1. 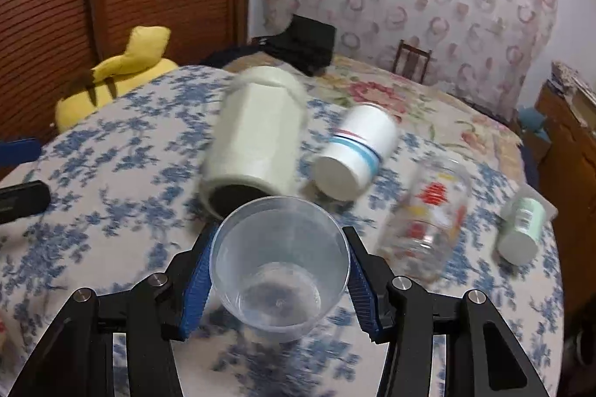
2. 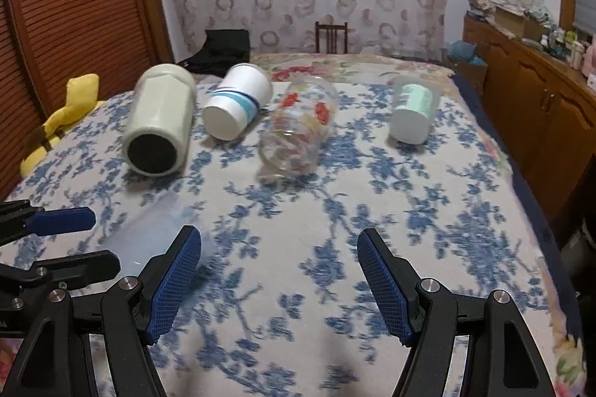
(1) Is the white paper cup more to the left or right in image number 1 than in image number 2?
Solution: Right.
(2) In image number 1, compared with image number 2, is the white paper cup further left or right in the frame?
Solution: Right.
